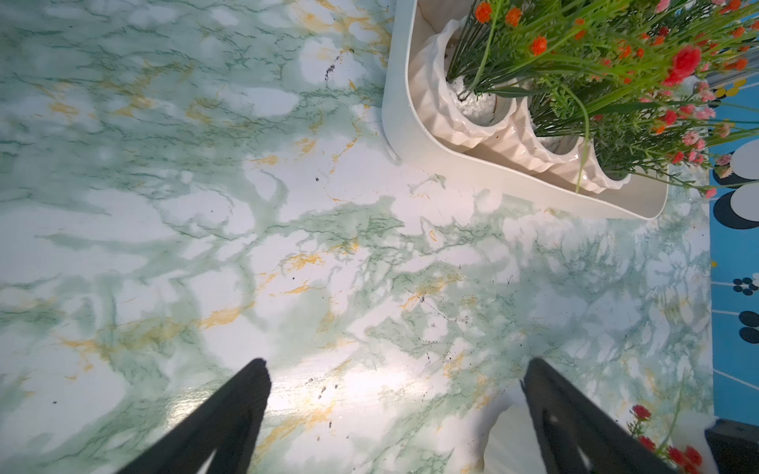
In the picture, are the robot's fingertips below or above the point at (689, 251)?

In the picture, the robot's fingertips are below the point at (689, 251).

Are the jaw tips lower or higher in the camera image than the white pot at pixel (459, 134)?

The jaw tips are lower in the camera image.

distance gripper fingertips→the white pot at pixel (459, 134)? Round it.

Something like 17 cm.

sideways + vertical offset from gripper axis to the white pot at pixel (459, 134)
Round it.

Shift 5 cm right and 5 cm up.

